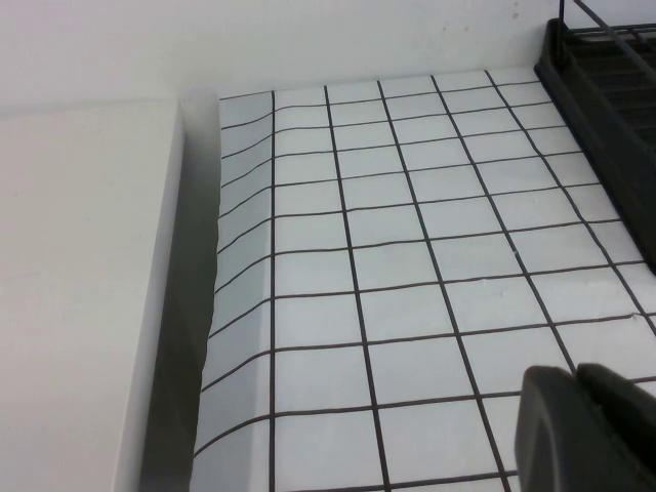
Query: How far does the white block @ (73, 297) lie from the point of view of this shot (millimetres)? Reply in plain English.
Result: The distance from the camera to the white block @ (73, 297) is 360 millimetres.
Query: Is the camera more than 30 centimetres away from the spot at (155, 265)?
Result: yes
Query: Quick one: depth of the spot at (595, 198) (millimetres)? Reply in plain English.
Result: Seen from the camera, the spot at (595, 198) lies at a depth of 403 millimetres.
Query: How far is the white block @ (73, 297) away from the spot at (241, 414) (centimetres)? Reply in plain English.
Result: The estimated distance from the spot at (241, 414) to the white block @ (73, 297) is 13.7 centimetres.
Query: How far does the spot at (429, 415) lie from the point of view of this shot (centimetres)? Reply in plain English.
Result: The estimated depth of the spot at (429, 415) from the camera is 28.1 centimetres.
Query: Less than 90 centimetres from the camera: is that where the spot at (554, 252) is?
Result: yes
